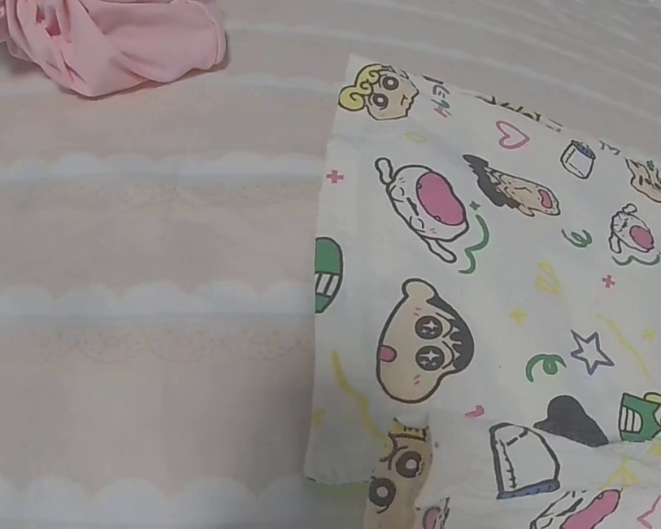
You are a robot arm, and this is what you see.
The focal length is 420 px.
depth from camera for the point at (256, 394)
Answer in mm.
approximately 148 mm
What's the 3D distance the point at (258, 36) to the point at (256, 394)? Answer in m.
approximately 0.255 m
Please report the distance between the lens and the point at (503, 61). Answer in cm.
approximately 33.1 cm
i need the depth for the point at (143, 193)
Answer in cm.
approximately 20.0 cm
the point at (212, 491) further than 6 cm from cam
yep
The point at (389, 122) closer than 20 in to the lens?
yep
